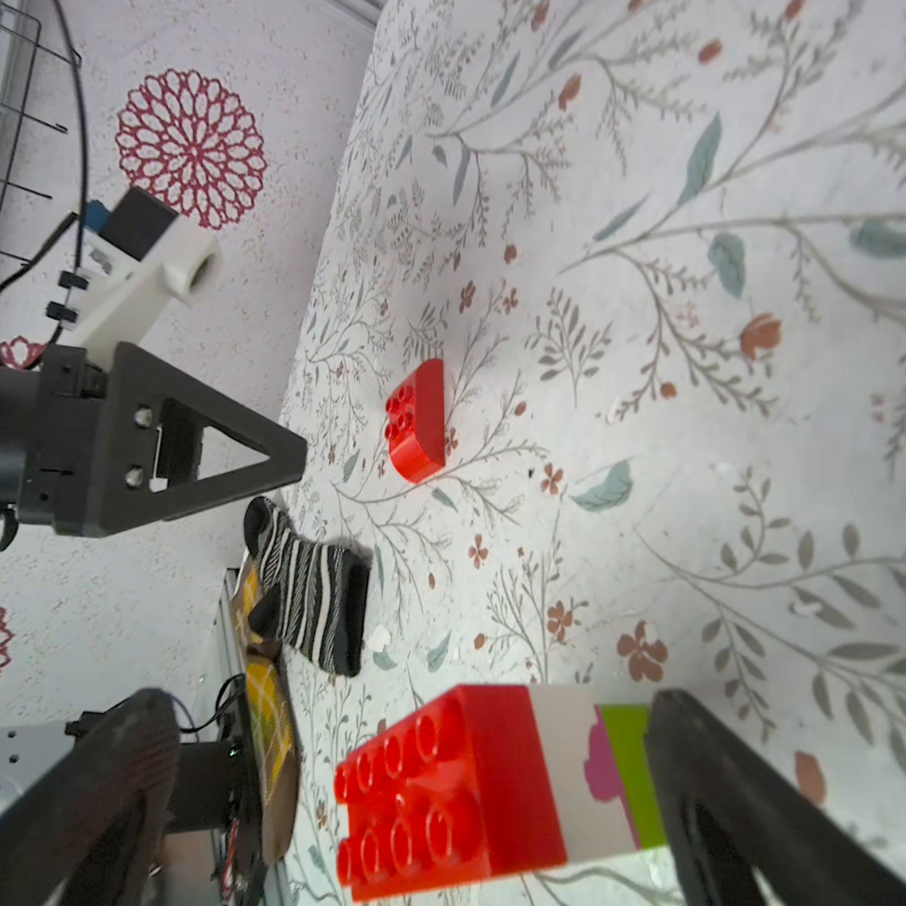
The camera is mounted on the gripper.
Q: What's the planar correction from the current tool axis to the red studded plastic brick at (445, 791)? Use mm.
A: 7mm to the right and 31mm down.
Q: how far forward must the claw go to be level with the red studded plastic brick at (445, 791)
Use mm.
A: 7mm.
